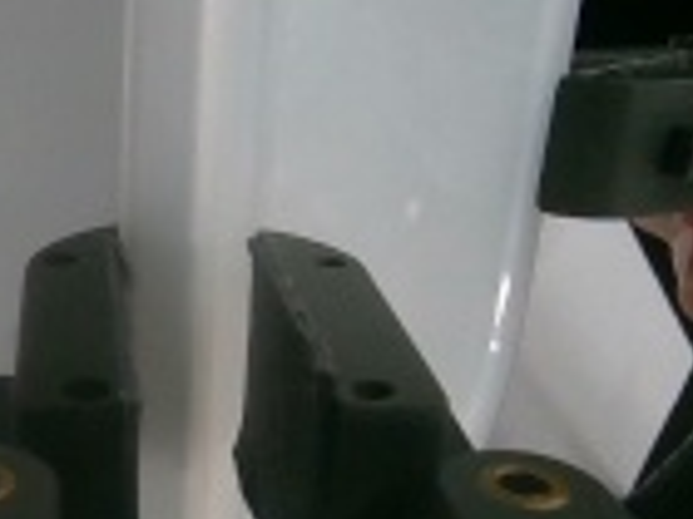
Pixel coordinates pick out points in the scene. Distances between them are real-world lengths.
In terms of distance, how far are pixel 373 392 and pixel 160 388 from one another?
0.042 m

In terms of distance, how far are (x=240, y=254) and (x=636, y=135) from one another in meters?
0.098

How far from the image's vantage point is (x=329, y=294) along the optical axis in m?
0.103

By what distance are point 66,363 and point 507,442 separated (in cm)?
27.9

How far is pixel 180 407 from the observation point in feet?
0.394

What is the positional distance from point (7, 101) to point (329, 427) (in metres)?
0.064

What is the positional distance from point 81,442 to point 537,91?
0.136 m

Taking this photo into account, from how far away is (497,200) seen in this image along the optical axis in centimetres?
19.5

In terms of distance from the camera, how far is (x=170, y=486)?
0.404 ft

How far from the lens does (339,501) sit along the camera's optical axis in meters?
0.084

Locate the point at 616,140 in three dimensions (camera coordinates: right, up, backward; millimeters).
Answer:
(43, 19, -194)

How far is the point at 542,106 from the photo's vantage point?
0.649ft

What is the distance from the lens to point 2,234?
0.131m

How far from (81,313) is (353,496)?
2.9 centimetres

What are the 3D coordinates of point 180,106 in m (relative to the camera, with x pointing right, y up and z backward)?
(-0.017, 0.015, -0.109)

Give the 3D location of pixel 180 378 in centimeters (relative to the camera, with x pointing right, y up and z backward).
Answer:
(-1.9, -1.3, -11.9)

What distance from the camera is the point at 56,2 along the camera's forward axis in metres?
0.116

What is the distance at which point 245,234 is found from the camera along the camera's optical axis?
118 mm
